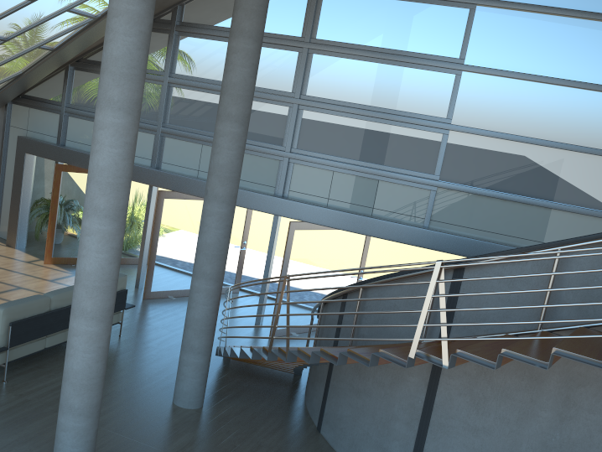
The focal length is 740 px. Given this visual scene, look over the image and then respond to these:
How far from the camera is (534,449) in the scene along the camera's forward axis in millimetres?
6650

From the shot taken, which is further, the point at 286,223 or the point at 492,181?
the point at 286,223

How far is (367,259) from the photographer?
20.9 meters

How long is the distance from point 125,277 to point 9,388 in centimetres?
274

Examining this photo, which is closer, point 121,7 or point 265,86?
point 121,7

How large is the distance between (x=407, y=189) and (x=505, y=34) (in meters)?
2.68

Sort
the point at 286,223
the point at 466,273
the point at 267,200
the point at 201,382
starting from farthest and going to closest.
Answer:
1. the point at 286,223
2. the point at 267,200
3. the point at 201,382
4. the point at 466,273

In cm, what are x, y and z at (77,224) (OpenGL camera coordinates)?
(-440, 4, -1444)

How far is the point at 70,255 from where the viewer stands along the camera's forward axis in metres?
14.5

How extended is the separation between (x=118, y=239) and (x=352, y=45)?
6.64 m

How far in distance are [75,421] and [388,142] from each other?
23.0ft

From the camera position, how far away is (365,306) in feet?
26.9

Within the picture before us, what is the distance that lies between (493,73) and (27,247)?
978 centimetres

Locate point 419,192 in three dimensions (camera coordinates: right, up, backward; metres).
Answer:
(1.85, 0.52, -11.81)

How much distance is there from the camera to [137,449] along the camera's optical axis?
300 inches

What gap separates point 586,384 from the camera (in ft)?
21.0

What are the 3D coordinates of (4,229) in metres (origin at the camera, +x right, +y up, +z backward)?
(-6.32, -0.07, -15.55)

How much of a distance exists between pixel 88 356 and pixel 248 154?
6.67 m

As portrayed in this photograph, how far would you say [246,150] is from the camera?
41.5 ft

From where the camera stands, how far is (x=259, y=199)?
12.3m

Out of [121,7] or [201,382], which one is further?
[201,382]

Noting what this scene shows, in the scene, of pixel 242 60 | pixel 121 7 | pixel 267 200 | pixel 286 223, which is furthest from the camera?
pixel 286 223

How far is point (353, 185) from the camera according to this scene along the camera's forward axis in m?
12.1
